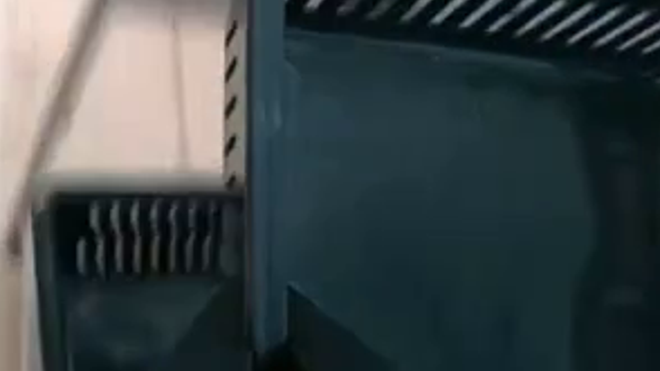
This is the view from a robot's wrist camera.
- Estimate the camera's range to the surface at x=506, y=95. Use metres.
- The surface at x=506, y=95 lies at roughly 0.199 m from the camera.
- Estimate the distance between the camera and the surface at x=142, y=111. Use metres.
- In this image, the depth of the surface at x=142, y=111 is roughly 0.372 m.
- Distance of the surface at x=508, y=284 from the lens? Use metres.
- From the lens, the surface at x=508, y=284 is about 0.192 m away.
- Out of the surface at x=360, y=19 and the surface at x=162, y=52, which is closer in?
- When the surface at x=360, y=19 and the surface at x=162, y=52 are compared by distance to the camera, the closer is the surface at x=360, y=19.
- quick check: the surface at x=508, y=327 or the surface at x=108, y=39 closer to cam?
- Between the surface at x=508, y=327 and the surface at x=108, y=39, the one closer to the camera is the surface at x=508, y=327.
